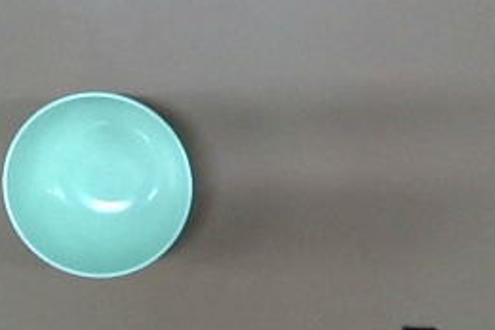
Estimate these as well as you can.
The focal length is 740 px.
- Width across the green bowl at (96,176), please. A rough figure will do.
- 13 centimeters.
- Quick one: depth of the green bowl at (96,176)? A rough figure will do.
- 56 centimeters.
